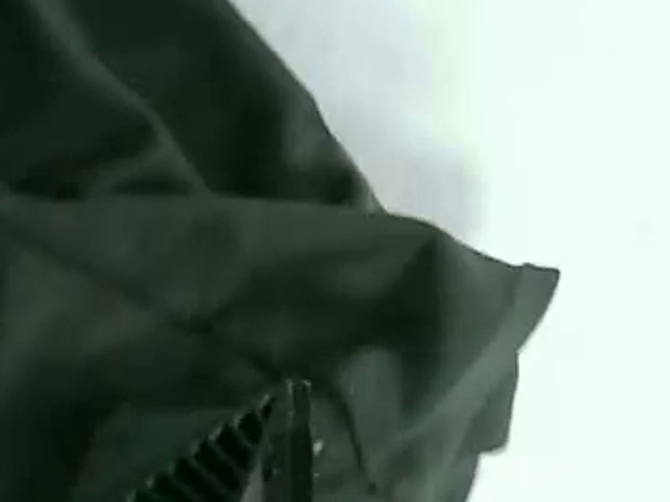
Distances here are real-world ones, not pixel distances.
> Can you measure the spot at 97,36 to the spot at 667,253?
5.8 inches or so.
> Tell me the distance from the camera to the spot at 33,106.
Depth: 7.8 inches.
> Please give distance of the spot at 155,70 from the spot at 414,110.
Roughly 2.4 inches.
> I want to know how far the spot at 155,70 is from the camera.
Close to 7.9 inches.
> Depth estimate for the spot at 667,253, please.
Somewhere near 8.3 inches.
